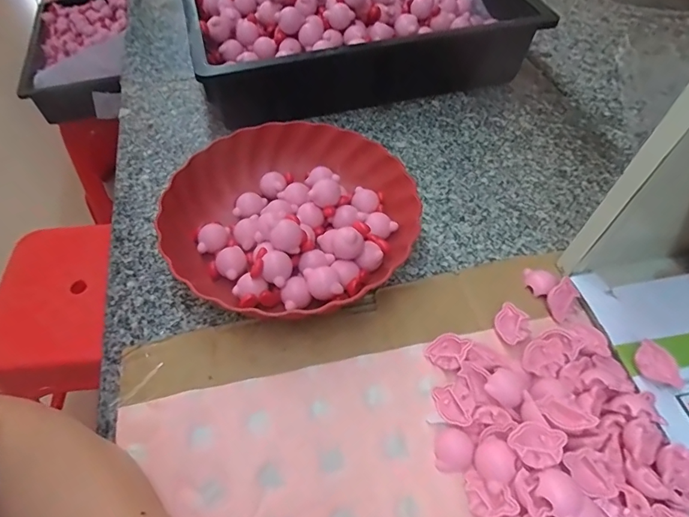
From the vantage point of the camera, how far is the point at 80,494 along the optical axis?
26.5cm

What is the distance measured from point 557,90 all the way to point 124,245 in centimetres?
58.3

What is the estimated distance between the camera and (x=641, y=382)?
35.0 centimetres

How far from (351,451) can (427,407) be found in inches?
2.71

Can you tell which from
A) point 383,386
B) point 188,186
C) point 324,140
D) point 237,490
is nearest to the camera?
point 237,490

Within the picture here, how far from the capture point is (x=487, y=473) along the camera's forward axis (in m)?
0.304

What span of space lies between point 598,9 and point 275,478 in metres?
0.844

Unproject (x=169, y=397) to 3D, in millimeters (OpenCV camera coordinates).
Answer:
(-138, 109, 334)

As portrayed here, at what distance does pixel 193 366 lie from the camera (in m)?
0.352

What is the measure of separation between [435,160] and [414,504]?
1.201 feet

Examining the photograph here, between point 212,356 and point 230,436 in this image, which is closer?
point 230,436

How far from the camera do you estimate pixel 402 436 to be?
0.330 meters

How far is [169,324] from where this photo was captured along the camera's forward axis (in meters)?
0.382

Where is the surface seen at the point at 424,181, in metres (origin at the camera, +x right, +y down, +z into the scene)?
(0.089, -0.087, 0.504)

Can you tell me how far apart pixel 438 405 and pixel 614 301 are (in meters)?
0.179

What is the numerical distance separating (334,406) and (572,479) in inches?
6.41

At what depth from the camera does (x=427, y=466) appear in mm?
318

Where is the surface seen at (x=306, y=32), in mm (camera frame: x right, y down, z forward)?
(-47, -269, 520)

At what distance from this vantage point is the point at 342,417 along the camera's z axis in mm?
334

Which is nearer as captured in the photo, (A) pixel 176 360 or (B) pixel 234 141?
(A) pixel 176 360

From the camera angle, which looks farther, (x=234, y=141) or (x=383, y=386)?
(x=234, y=141)

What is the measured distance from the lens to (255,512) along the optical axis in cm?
29.2

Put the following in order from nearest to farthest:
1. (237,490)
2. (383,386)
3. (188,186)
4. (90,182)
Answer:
(237,490) < (383,386) < (188,186) < (90,182)
